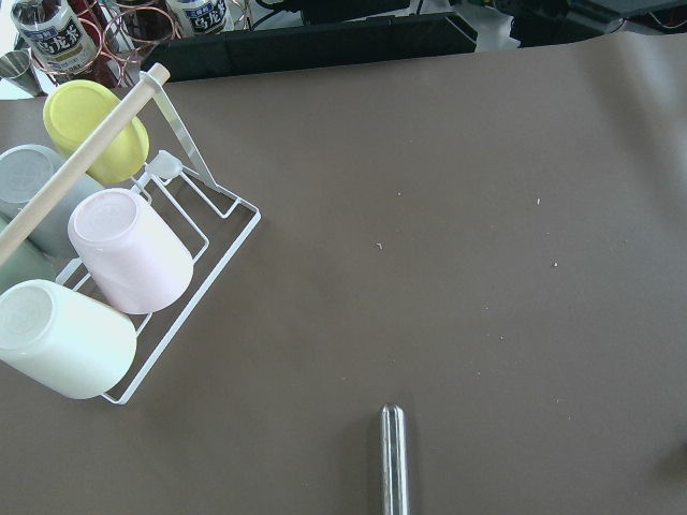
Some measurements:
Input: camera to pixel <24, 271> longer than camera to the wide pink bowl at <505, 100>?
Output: no wide pink bowl visible
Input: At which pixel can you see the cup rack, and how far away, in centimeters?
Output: <207, 281>, 49.2cm
